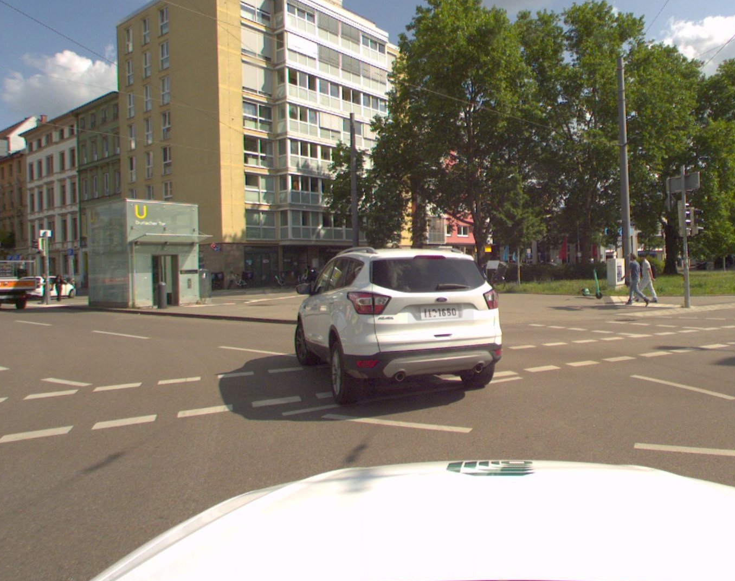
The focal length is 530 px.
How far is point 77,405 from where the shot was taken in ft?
22.5

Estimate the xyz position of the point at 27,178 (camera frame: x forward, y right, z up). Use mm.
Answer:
(66938, -36009, 12419)

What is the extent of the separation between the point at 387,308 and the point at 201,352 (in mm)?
6102

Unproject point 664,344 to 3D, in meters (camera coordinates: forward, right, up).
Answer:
(8.18, 5.07, -0.94)

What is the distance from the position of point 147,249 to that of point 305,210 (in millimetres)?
22072

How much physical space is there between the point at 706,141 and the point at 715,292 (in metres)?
20.5

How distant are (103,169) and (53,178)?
11.1 m

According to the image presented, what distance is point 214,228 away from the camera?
132 feet

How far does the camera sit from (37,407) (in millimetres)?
6841

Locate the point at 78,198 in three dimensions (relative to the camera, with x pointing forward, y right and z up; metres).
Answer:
(57.16, -26.48, 8.91)

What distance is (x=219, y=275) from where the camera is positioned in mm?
39697

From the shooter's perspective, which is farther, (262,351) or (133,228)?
(133,228)

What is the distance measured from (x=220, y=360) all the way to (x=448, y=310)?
17.0ft

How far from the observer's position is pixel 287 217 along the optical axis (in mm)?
41901

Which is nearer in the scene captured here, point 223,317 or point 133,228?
point 223,317

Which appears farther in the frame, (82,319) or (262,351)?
(82,319)

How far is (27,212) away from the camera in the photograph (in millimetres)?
66822

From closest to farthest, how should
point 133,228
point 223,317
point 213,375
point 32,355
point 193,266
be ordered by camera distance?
point 213,375 < point 32,355 < point 223,317 < point 133,228 < point 193,266

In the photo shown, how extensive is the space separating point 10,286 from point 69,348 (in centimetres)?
1529

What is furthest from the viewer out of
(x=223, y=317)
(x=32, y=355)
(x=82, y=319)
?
(x=82, y=319)

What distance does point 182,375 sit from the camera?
8287mm

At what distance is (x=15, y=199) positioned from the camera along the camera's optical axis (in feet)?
227

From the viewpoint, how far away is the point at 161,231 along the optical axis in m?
23.6
